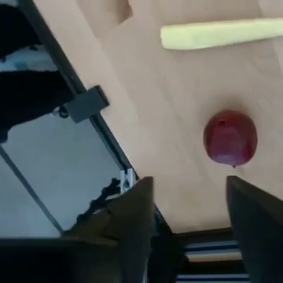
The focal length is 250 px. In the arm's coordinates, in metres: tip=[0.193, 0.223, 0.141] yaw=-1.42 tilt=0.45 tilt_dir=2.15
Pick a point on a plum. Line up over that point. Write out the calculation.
Plum: pixel (230, 139)
Where the gripper would land: (241, 90)
Gap right in the image ≈ 0.002 m
Gap up in the image ≈ -0.030 m
Image right, in the arm's axes = (cos(yaw), sin(yaw)) = (cos(-1.42), sin(-1.42)) = (0.150, -0.989)
Image up, in the arm's axes = (-sin(yaw), cos(yaw)) = (0.989, 0.150)
Move = gap right * image right + gap up * image up = 0.002 * (0.150, -0.989) + (-0.030) * (0.989, 0.150) = (-0.029, -0.006) m
Target = tip + move = (0.193, 0.223) + (-0.029, -0.006) = (0.164, 0.217) m
Length of the move = sqrt((-0.029)^2 + (-0.006)^2) = 0.030 m
Lined up before moving (within 0.02 m)? 0.030 >= 0.02, so no
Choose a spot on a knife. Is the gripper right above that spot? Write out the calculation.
Knife: pixel (250, 32)
Where the gripper would land: (241, 90)
Gap right in the image ≈ 0.001 m
Gap up in the image ≈ 0.046 m
Image right, in the arm's axes = (cos(yaw), sin(yaw)) = (cos(-1.42), sin(-1.42)) = (0.150, -0.989)
Image up, in the arm's axes = (-sin(yaw), cos(yaw)) = (0.989, 0.150)
Move = gap right * image right + gap up * image up = 0.001 * (0.150, -0.989) + 0.046 * (0.989, 0.150) = (0.046, 0.006) m
Target = tip + move = (0.193, 0.223) + (0.046, 0.006) = (0.239, 0.229) m
Length of the move = sqrt(0.046^2 + 0.006^2) = 0.046 m
Lined up (within 0.02 m)? 0.046 >= 0.02, so no
